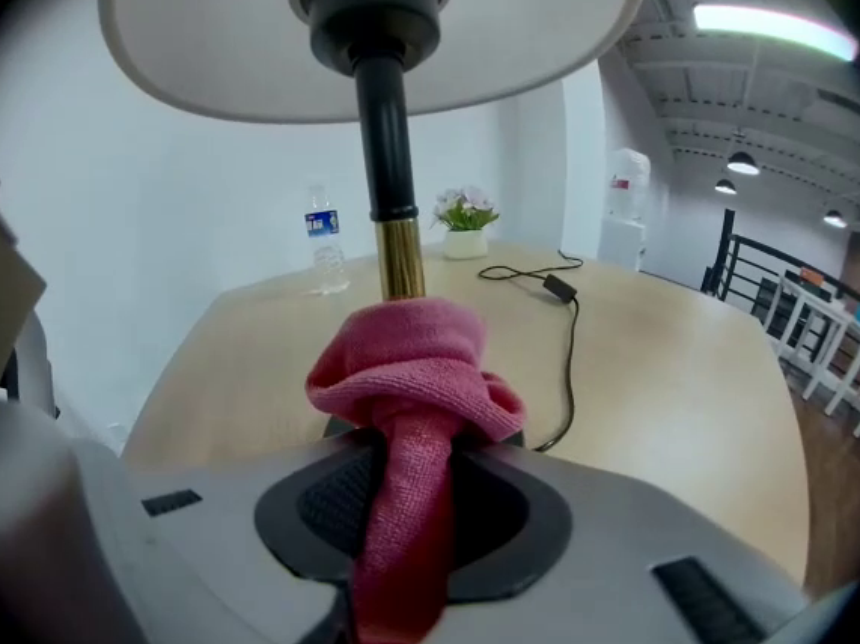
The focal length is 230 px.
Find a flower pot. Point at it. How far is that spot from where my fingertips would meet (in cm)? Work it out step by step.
Where the fingertips would meet: pixel (404, 425), depth: about 10.7 cm
Flower pot: pixel (467, 244), depth: about 60.8 cm
Forward = object depth - fingertip depth = 60.8 - 10.7 = 50.1 cm
Right of the fingertips: about 14.4 cm
Down from the fingertips: about -26.0 cm
Distance = sqrt(forward^2 + right^2 + down^2) = sqrt(50.1^2 + 14.4^2 + (-26.0)^2) = 58.3 cm
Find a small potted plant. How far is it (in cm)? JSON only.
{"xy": [464, 209], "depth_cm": 54.5}
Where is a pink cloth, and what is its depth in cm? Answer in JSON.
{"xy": [401, 367], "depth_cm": 9.4}
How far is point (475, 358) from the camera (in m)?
0.104
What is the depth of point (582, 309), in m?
0.321
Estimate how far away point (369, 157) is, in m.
0.077
